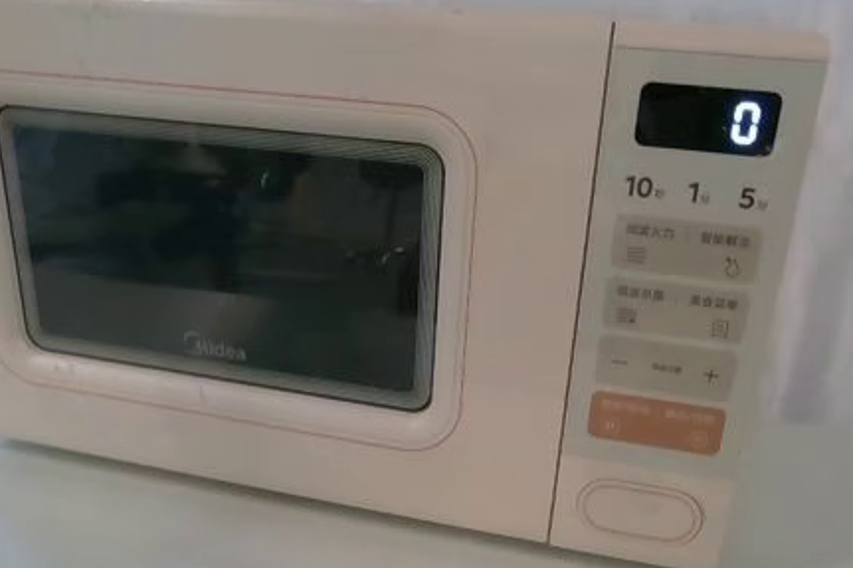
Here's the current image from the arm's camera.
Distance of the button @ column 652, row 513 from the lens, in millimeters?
368 mm.

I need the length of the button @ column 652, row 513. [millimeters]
58 mm.

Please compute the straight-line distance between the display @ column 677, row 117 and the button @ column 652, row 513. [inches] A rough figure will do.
7 in.

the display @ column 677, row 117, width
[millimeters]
24 mm.

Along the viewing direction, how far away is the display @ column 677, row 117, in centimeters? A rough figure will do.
30 cm.

